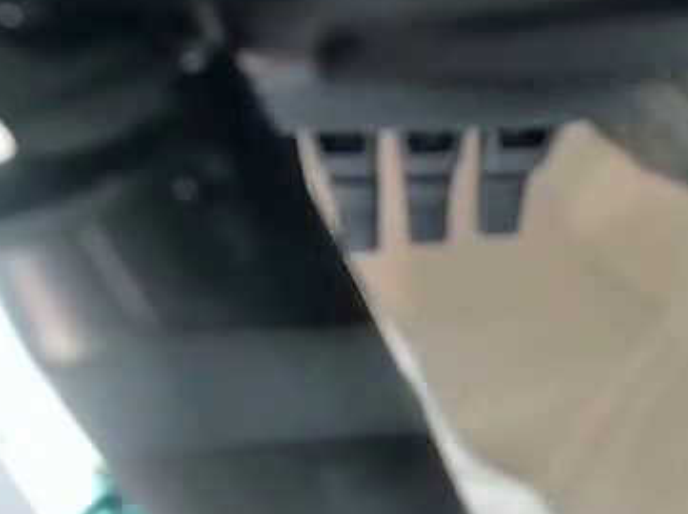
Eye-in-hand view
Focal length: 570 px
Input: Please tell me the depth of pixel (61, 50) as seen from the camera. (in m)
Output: 0.066 metres
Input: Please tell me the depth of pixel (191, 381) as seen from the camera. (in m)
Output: 0.071 metres
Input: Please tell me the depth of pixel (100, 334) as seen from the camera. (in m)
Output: 0.069 metres
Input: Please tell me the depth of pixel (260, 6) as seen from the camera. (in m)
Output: 0.064 metres
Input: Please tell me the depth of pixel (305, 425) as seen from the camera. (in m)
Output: 0.076 metres
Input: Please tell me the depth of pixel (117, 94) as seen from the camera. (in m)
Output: 0.065 metres
